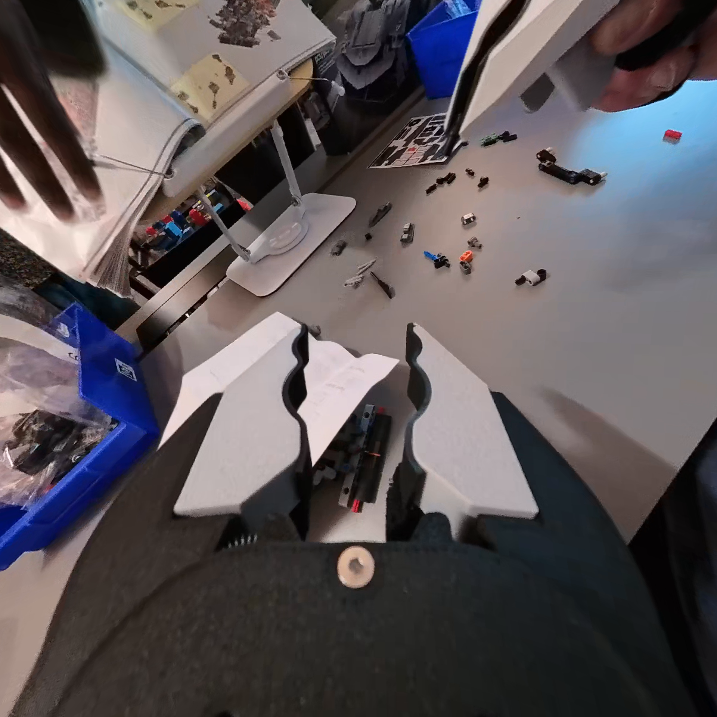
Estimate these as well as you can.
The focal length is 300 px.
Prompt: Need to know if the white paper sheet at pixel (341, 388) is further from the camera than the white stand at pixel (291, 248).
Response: No

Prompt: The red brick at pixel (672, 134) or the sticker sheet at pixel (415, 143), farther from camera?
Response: sticker sheet

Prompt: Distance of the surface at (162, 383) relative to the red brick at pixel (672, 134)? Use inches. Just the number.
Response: 26.5

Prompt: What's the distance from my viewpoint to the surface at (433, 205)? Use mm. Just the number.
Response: 406

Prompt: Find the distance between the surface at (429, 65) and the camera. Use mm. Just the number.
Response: 532

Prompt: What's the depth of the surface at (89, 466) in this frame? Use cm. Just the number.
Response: 32.9

